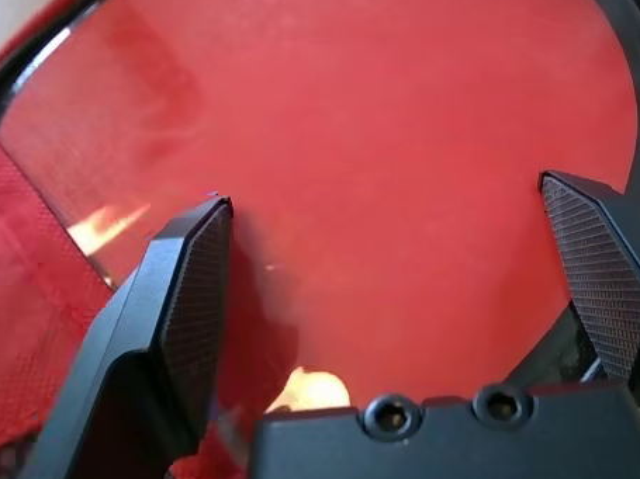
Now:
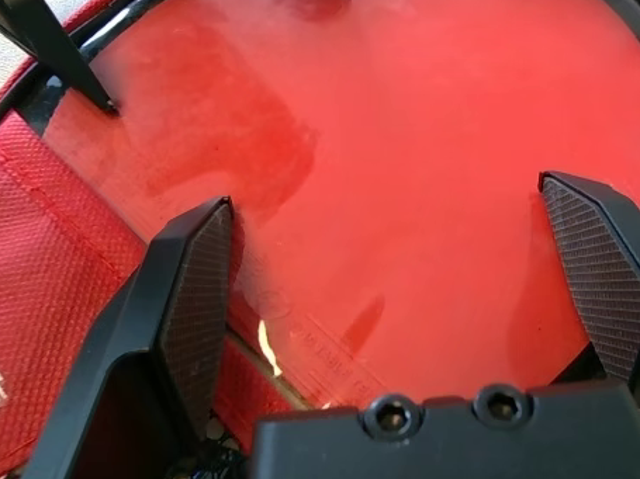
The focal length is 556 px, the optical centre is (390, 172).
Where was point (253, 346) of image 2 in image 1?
hidden
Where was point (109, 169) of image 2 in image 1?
[53, 171]
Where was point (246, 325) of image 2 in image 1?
hidden
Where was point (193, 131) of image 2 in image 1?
[136, 132]
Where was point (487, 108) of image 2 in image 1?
[437, 107]
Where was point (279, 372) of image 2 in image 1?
hidden
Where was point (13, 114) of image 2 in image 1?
out of view
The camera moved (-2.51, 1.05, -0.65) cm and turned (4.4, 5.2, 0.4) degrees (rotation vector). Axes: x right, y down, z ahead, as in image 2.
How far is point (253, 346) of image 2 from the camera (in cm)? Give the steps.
In image 1: hidden, so can't triangulate
Depth by eye ≈ 11.0 cm
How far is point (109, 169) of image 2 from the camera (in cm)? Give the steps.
In image 1: (53, 171)
Lens distortion: small
With the camera's turn undone = (53, 171) rotated by (-4.4, -5.2, -0.4) degrees = (-21, 218)
Disparity in x = -21 − 109 = -130 px
Pixels from centre = -21 − 390 = -411 px
Depth = (focal length × move right − pixels from centre × move ahead) ÷ disparity = (556 × (-2.51) − (-411) × (-0.65)) ÷ (-130) = (-1395.56 − 267.15) ÷ (-130) = -1662.71 ÷ (-130) = 12.8 cm
